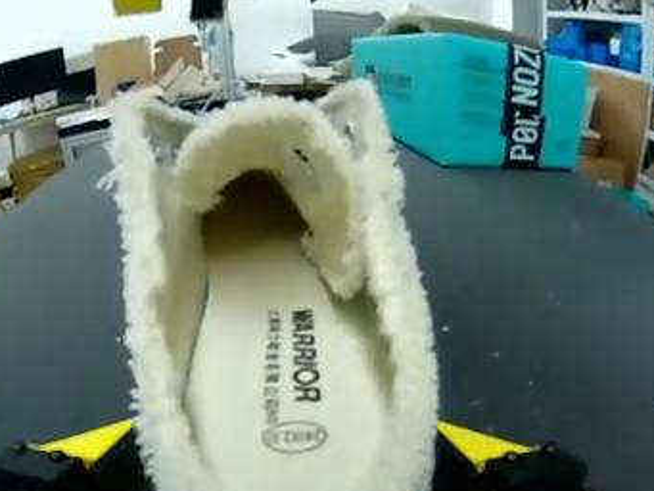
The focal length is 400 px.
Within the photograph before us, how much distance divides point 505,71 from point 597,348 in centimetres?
32.9

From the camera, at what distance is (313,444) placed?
0.296 feet

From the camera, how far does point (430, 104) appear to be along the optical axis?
1.388 ft

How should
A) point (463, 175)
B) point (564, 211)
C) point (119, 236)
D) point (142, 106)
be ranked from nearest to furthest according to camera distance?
1. point (142, 106)
2. point (119, 236)
3. point (564, 211)
4. point (463, 175)

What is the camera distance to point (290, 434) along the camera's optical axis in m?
0.093

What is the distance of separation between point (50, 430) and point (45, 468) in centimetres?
8.6

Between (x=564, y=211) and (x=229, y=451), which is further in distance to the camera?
(x=564, y=211)

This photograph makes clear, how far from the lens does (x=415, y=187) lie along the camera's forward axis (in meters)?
0.362

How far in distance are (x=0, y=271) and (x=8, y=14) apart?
11.813ft

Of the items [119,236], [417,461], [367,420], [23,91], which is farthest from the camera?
[23,91]

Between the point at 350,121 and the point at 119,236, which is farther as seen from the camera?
the point at 119,236

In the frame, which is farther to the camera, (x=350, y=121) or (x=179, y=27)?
(x=179, y=27)

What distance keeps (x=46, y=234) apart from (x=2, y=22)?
140.41 inches

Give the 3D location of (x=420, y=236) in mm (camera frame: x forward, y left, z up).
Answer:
(268, -64, 6)

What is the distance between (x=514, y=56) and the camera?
376 mm

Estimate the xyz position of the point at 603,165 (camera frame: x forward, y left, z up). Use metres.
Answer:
(1.563, -1.325, 0.396)

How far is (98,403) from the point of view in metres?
0.132

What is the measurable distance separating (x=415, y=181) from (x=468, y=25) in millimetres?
1751

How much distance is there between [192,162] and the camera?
119 mm

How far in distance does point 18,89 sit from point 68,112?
0.585 meters

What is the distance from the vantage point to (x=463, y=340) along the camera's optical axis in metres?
0.173

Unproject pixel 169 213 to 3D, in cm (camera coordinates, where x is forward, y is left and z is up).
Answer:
(11.8, 4.9, 1.0)

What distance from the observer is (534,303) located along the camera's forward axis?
19.8 centimetres
